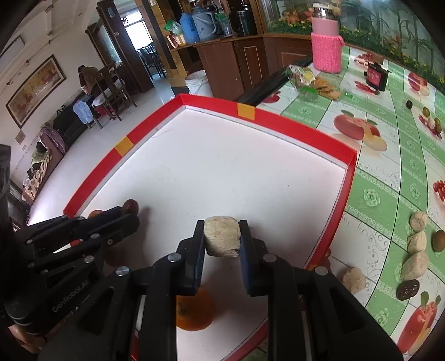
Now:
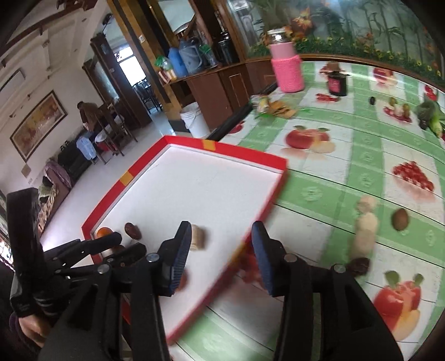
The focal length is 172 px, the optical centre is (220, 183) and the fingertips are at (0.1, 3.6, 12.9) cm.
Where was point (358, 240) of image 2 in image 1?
[417, 263]
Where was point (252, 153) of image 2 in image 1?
[307, 132]
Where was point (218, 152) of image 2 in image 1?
[257, 123]
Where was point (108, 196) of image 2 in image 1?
[101, 166]
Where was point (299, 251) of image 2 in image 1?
[362, 269]
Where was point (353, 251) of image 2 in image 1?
[405, 271]
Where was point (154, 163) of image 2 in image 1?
[162, 128]
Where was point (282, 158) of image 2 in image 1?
[351, 150]
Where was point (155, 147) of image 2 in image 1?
[164, 108]
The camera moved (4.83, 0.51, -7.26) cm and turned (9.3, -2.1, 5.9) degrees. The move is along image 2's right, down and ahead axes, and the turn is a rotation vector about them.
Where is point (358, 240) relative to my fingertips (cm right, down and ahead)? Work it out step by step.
Same point in image 1: (417, 263)
Lens distortion: too large to triangulate
Depth ≈ 10.9 cm
Right of the camera ≈ 12.3 cm
Down from the camera ≈ 5.2 cm
From the fingertips = (right, down, depth) - fingertips = (12.3, 5.2, 10.9) - (0.1, 3.6, 12.9) = (12.2, 1.6, -2.0) cm
Is that point where the fingertips would close? no
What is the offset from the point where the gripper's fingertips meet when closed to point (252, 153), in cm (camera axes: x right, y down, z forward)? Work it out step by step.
Same point in image 1: (307, 132)
Lens distortion: too large to triangulate
Depth ≈ 22.8 cm
Right of the camera = (x - centre x) × depth / focal length = (252 - 220) × 22.8 / 172 = 4.2 cm
Down from the camera = (y - centre y) × depth / focal length = (153 - 183) × 22.8 / 172 = -4.0 cm
From the fingertips = (right, down, depth) - fingertips = (4.2, -4.0, 22.8) - (0.1, 3.6, 12.9) = (4.1, -7.6, 9.9) cm
Is that point where the fingertips would close? no
